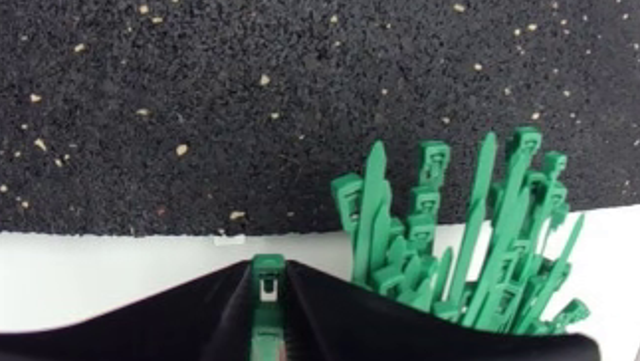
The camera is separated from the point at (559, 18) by 0.228 m.
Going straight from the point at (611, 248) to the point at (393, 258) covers 0.271 m.
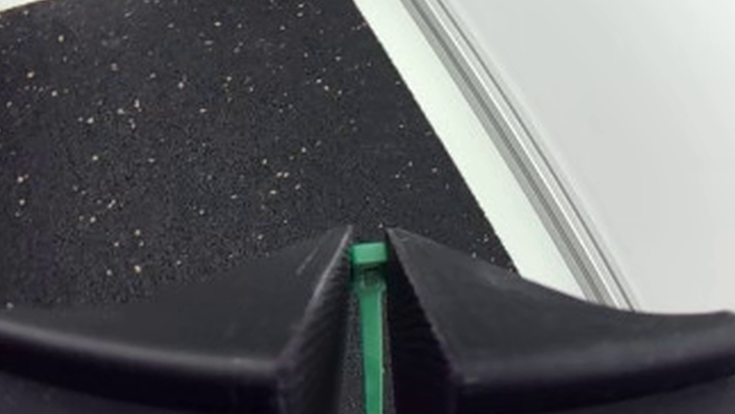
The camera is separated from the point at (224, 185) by 0.473 m.
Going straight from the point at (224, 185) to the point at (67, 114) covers 0.170 m.
